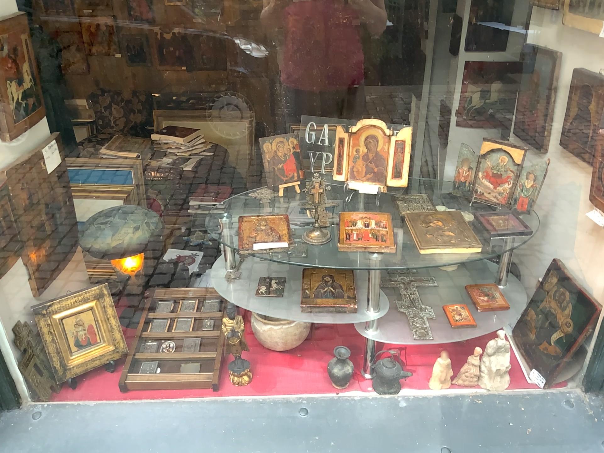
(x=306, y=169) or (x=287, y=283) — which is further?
(x=287, y=283)

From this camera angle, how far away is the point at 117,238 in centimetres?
142

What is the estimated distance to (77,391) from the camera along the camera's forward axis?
4.32 ft

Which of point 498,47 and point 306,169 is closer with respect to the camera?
point 498,47

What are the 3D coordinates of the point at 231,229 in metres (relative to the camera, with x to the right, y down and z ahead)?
(-0.19, 0.01, 1.37)

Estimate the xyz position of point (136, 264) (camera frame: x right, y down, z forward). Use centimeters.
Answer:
(-47, 11, 143)

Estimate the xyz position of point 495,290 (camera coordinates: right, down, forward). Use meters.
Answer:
(0.55, 0.18, 1.42)

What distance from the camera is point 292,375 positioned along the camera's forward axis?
1.38 m

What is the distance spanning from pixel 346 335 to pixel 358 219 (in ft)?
1.42

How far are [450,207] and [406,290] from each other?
0.38 meters

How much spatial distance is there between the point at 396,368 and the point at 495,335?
28 cm

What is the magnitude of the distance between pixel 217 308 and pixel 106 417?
47 cm

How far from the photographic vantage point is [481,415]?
123cm

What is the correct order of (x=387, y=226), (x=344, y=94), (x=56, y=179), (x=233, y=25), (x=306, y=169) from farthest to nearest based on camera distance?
(x=56, y=179)
(x=387, y=226)
(x=306, y=169)
(x=344, y=94)
(x=233, y=25)

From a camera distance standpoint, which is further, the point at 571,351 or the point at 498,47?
the point at 571,351

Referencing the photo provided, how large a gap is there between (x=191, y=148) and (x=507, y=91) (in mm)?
608

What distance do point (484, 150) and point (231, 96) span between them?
2.39 feet

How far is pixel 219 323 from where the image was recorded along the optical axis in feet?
5.12

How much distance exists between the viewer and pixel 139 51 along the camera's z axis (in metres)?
0.89

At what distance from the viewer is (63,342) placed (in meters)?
1.36

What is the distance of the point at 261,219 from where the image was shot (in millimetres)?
1318

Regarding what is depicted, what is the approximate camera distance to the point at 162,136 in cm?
96

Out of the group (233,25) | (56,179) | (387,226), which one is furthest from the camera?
(56,179)
